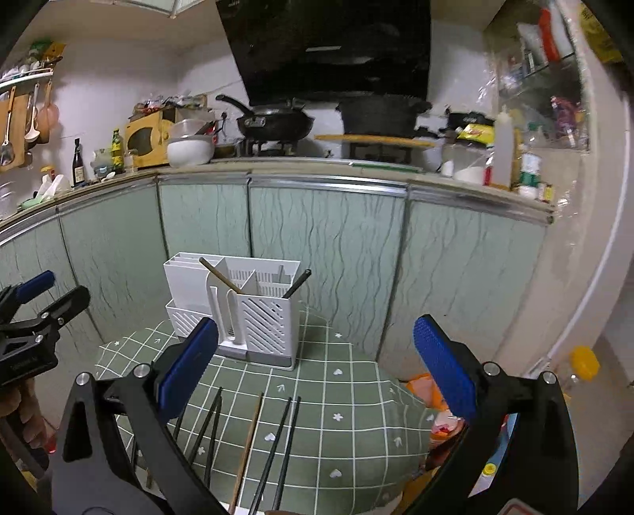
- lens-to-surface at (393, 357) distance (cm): 74.0
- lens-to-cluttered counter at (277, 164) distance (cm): 65.0
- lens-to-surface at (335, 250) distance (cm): 67.8
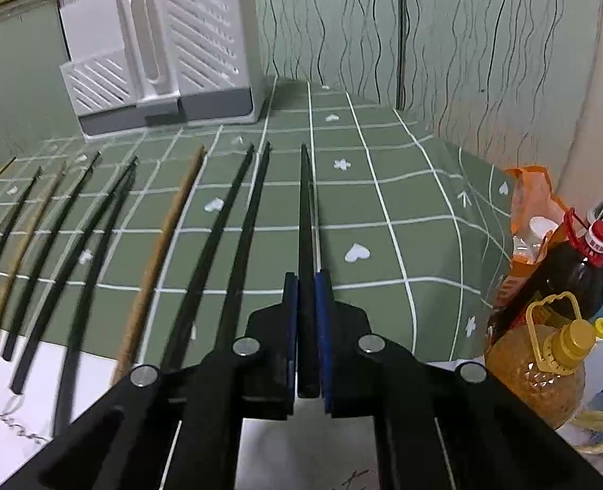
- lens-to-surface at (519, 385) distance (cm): 29.7
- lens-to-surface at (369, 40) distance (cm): 52.6
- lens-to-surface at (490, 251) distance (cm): 23.5
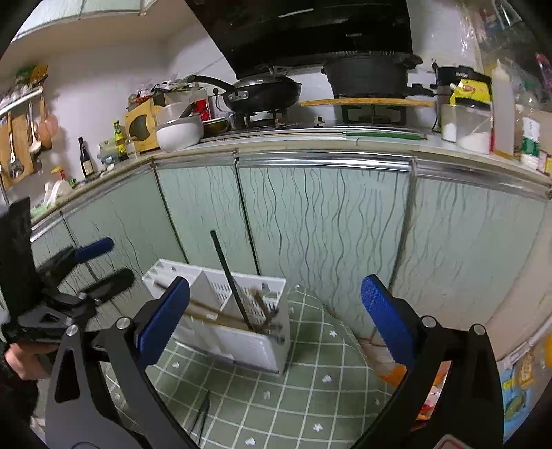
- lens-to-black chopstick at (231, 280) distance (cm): 30.3
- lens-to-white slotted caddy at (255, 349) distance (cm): 25.6
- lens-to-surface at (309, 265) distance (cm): 62.1
